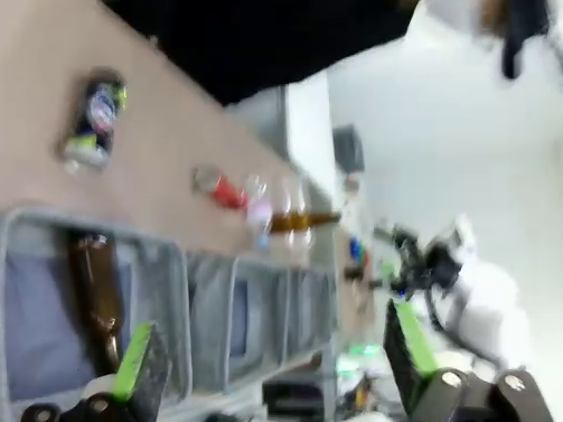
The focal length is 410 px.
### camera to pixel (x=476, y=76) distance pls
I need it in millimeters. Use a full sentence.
The range from the camera to pixel (x=476, y=76) is 2378mm.

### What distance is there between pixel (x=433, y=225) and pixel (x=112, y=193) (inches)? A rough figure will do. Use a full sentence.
A string stretched from pixel (x=433, y=225) to pixel (x=112, y=193) would measure 131in.

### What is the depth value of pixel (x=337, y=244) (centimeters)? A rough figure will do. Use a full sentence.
Pixel (x=337, y=244) sits 208cm from the camera.

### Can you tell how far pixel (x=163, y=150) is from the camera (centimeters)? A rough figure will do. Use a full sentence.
In this image, the depth of pixel (x=163, y=150) is roughly 65cm.

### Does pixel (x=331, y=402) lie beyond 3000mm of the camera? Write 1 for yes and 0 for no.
0

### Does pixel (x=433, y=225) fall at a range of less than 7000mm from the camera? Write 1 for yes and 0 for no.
1

